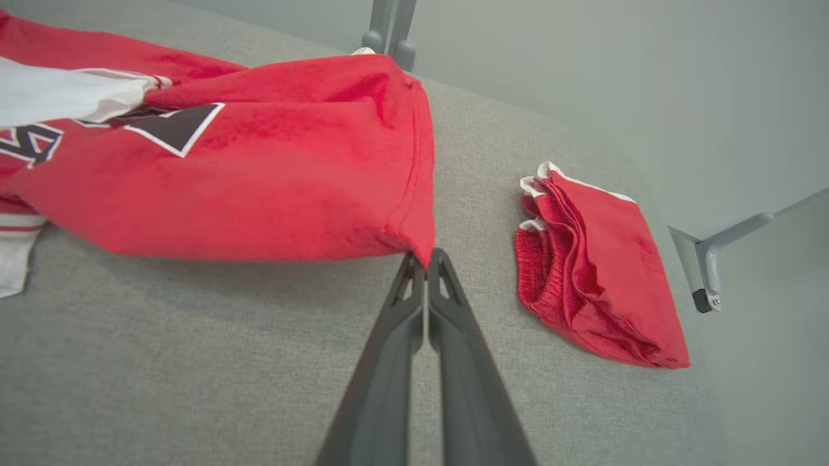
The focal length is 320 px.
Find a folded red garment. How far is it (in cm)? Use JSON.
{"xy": [596, 259], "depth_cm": 24.6}
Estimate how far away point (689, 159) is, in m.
0.735
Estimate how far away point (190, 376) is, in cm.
18.8
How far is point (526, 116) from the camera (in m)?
0.433
